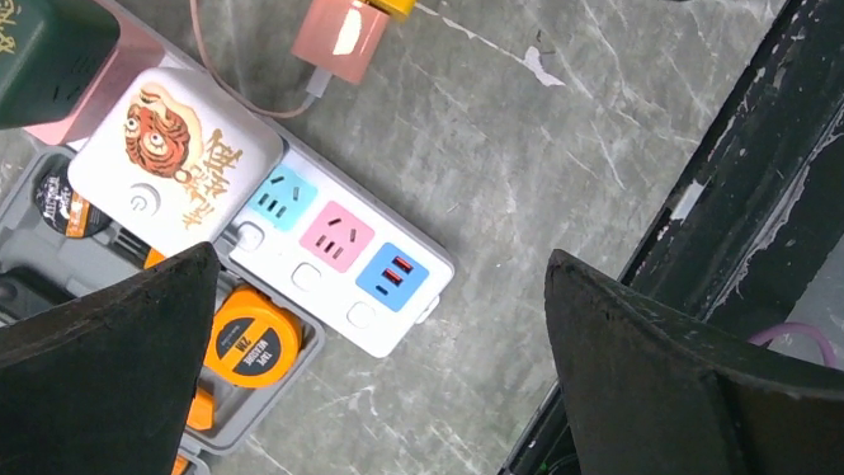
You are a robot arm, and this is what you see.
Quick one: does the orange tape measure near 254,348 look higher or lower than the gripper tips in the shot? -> Lower.
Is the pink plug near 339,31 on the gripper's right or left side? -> Left.
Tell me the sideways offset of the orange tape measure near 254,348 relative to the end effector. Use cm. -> 8.8 centimetres to the left.
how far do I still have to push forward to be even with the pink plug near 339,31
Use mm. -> 172 millimetres.
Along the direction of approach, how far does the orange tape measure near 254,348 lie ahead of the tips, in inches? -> 2.3 inches.
